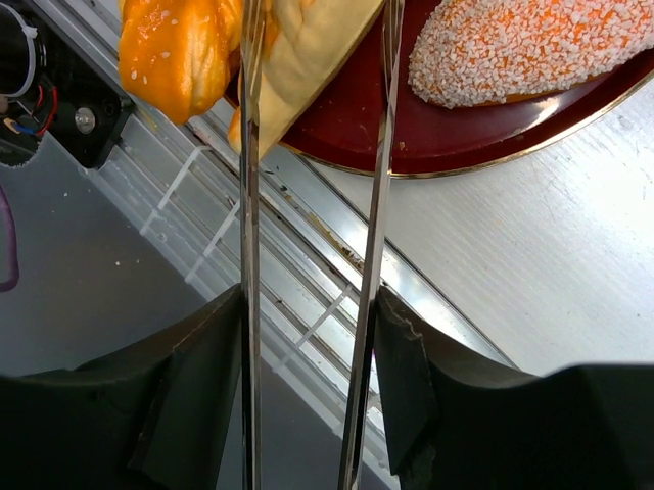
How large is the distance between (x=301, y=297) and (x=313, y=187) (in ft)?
0.264

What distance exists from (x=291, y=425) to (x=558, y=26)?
0.305 m

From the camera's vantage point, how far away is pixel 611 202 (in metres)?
0.214

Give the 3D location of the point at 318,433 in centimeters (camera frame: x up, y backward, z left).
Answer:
(-14.3, -31.2, 0.7)

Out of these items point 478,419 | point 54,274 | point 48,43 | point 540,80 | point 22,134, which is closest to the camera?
point 478,419

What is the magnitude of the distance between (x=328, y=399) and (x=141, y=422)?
0.825 feet

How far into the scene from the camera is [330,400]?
0.303m

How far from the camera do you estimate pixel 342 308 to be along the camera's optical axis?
0.284 m

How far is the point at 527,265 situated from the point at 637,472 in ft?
0.739

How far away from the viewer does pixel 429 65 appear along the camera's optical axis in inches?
7.64

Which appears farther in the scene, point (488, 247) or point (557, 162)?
point (488, 247)

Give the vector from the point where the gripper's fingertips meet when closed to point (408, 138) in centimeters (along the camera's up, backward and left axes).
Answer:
(8.3, -8.5, -5.4)

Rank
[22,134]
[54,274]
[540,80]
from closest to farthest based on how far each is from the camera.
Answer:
1. [540,80]
2. [22,134]
3. [54,274]

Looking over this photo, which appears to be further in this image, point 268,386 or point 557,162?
point 268,386

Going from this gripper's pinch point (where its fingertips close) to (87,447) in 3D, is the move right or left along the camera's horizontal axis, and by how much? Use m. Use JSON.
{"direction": "left", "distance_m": 0.028}

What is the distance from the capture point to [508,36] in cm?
16.6

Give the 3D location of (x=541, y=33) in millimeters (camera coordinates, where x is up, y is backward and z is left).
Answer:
(89, -162, -87)

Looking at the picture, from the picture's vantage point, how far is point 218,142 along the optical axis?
292 millimetres

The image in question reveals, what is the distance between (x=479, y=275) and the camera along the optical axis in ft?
0.802

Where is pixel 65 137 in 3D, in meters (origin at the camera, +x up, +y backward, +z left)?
(0.091, -0.316, 0.209)

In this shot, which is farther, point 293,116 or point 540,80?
point 293,116

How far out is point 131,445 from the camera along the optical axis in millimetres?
65

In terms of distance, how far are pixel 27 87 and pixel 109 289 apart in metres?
0.169

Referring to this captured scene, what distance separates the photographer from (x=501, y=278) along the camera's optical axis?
0.241m

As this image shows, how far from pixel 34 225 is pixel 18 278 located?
0.062 meters

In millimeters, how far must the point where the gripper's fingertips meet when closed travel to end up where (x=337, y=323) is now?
144

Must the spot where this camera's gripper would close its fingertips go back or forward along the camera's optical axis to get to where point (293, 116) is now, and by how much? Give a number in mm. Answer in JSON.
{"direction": "forward", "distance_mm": 53}
